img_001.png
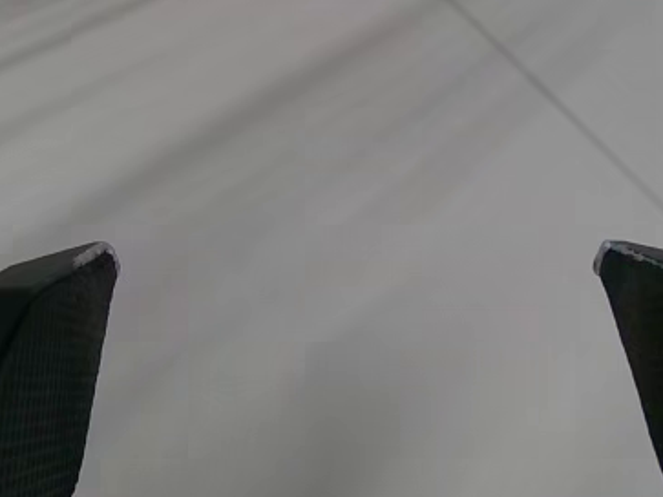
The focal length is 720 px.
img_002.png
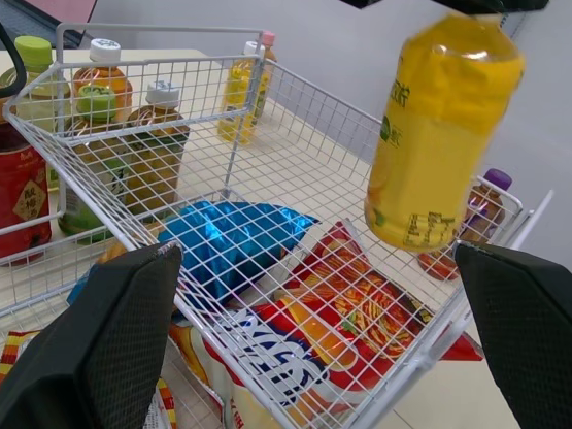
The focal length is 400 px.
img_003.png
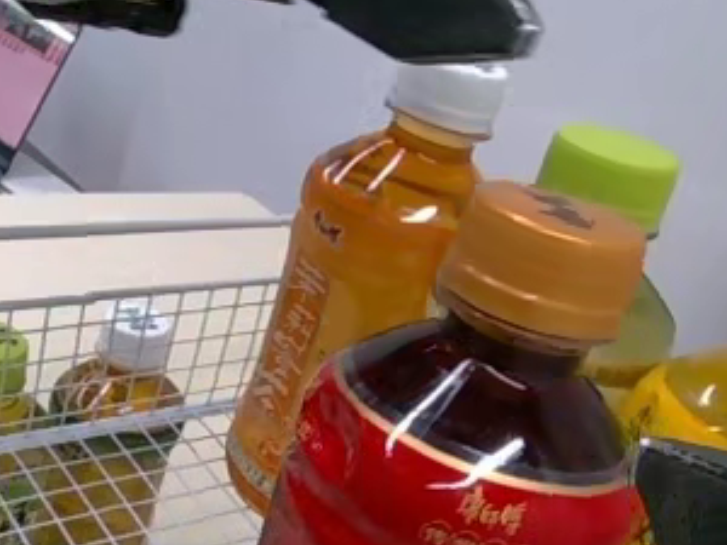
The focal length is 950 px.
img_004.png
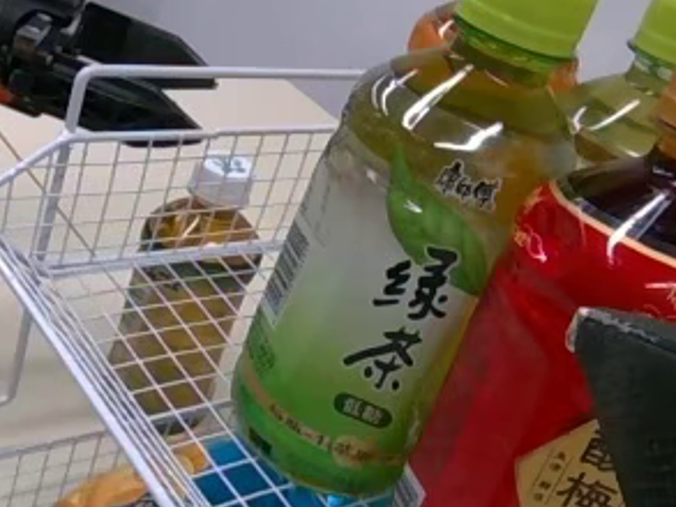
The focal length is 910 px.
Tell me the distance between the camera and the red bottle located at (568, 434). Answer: Around 186 millimeters.
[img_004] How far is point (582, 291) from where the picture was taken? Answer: Around 178 millimeters.
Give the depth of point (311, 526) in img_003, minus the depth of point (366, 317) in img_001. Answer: -66 millimeters.
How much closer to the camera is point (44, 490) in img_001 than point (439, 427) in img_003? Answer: 73 millimeters.
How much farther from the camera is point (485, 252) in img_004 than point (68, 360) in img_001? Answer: 135 millimeters.
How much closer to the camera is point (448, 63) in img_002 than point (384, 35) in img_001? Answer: 119 millimeters.
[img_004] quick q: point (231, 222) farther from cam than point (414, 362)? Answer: Yep.
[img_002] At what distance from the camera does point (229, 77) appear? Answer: Around 583 millimeters.
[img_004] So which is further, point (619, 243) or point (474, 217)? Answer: Point (474, 217).
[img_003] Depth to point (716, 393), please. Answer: Around 196 millimeters.
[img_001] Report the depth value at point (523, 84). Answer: Around 310 millimeters.
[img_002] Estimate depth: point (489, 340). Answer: Around 88 millimeters.
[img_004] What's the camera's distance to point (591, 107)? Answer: Around 259 millimeters.
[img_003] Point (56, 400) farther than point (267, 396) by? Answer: Around 90 millimeters.
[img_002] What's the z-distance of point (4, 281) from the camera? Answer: Around 336 millimeters.
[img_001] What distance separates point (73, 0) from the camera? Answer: Around 247 millimeters.
